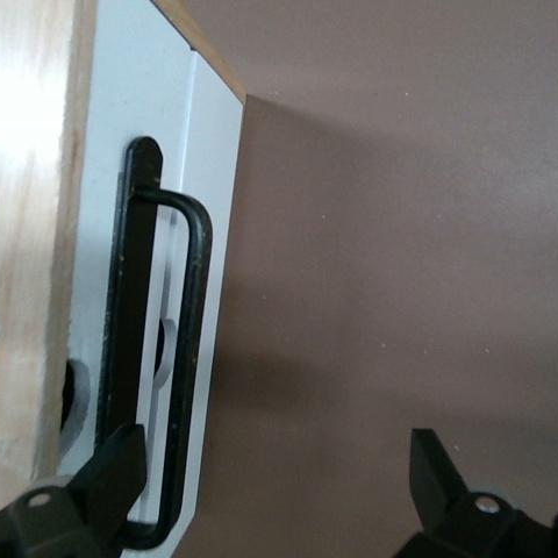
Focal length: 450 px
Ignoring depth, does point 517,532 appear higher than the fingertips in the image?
no
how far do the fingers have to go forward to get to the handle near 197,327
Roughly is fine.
0.04 m
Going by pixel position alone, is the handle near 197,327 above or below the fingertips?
above
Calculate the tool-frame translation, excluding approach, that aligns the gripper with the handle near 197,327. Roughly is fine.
left 0.04 m, then up 0.04 m
